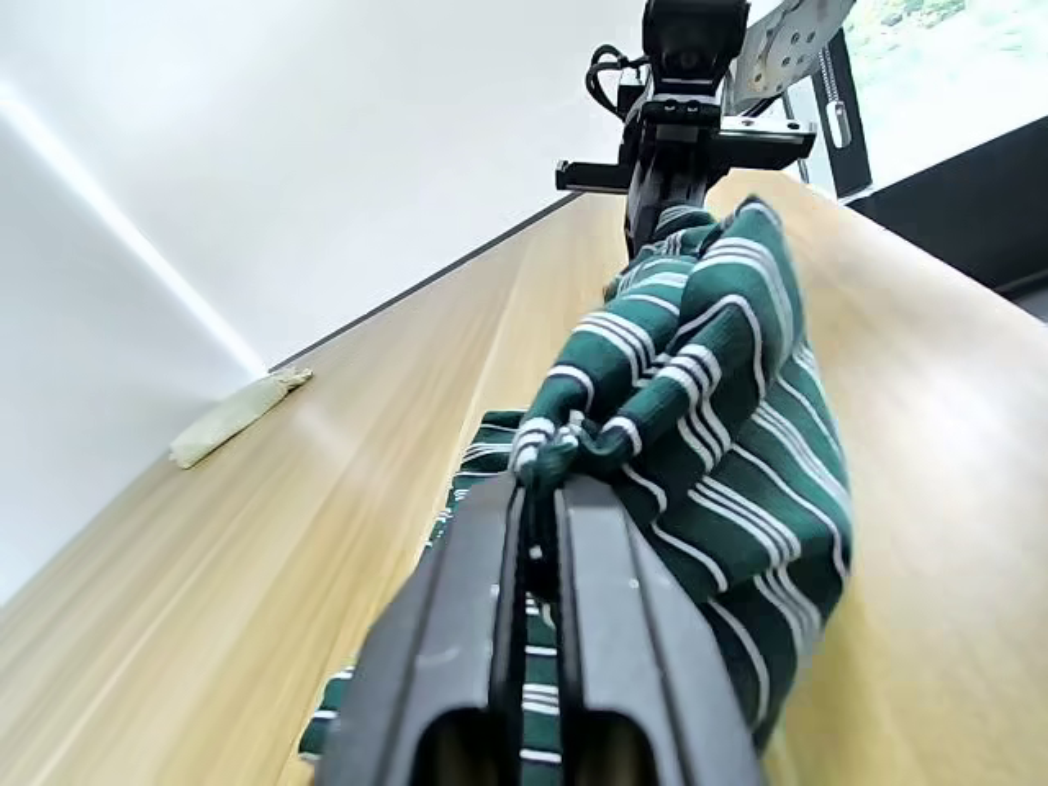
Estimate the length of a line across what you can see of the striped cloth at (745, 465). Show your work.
Real size ≈ 7.8 cm
Opposite edges: (562, 351), (851, 532)
Size in the image = sqrt((851 - 562)^2 + (532 - 351)^2) = 341 px
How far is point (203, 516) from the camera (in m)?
0.511
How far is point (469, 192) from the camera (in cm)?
82.5
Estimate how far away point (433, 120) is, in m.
0.771
